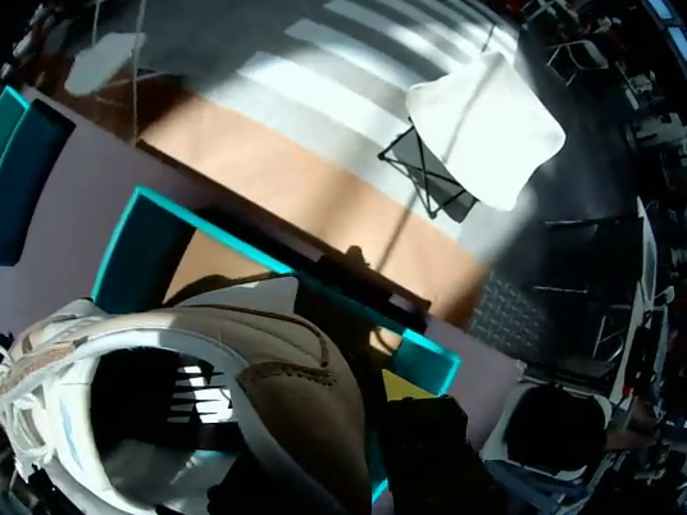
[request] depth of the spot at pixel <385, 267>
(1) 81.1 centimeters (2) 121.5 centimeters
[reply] (2)
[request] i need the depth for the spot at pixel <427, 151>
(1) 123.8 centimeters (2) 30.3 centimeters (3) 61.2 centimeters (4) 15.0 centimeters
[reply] (1)
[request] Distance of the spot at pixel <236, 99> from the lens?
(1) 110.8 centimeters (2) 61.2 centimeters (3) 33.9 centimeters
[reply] (1)
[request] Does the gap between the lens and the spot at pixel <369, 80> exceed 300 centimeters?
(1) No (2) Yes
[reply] (1)
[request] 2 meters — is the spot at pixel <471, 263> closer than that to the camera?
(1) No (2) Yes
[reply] (2)
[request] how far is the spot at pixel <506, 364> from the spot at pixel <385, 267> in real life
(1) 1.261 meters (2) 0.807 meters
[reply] (2)
